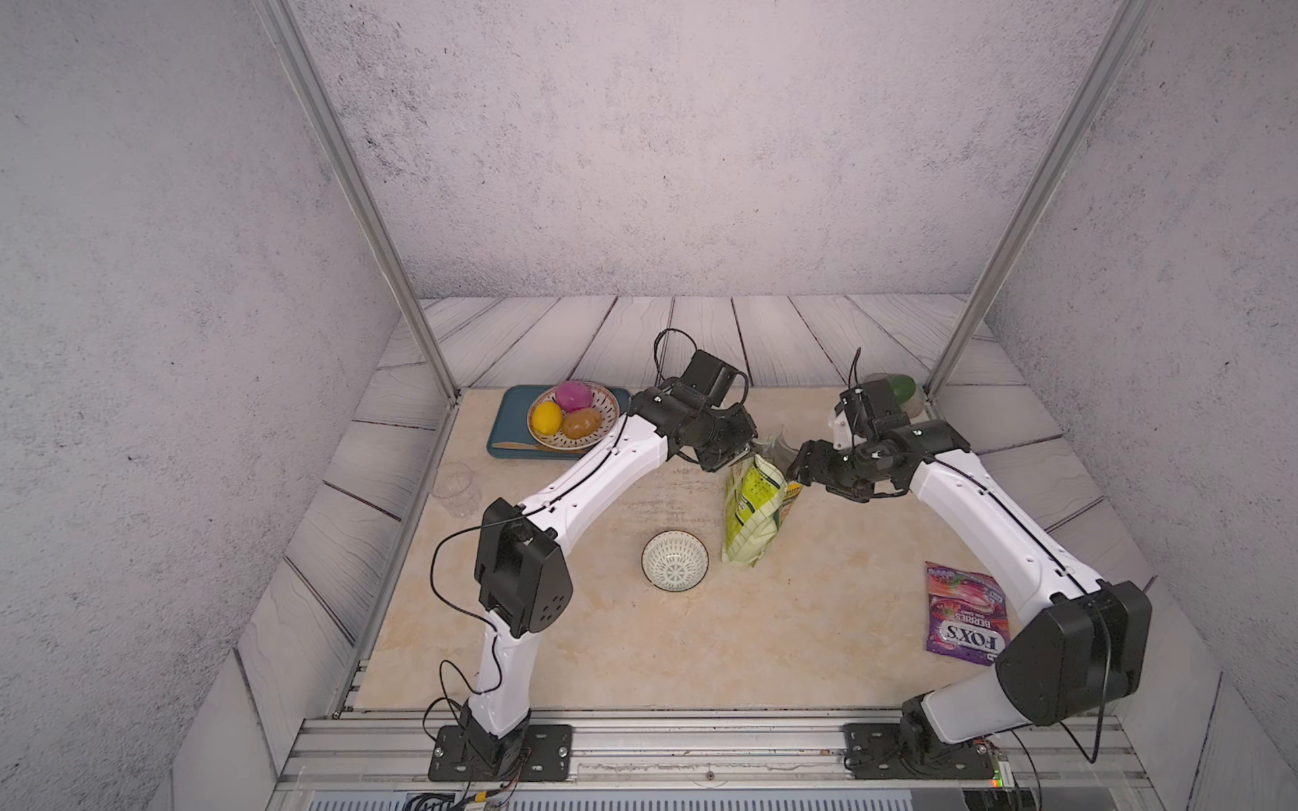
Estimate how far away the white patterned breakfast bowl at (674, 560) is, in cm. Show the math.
True span ≈ 11.8 cm
Edge pixels: (651, 584), (698, 537)
Span in pixels = √((698 - 651)² + (584 - 537)²) = 66 px
Focal length ≈ 510 px
Distance = focal length × true span / span in pixels = 510 × 11.8 / 66 = 91.2 cm
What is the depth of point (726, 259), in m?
1.01
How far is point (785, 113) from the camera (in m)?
0.82
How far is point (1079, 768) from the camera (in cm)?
72.9
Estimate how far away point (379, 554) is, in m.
0.98
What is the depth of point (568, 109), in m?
0.82
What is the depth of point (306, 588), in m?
0.77
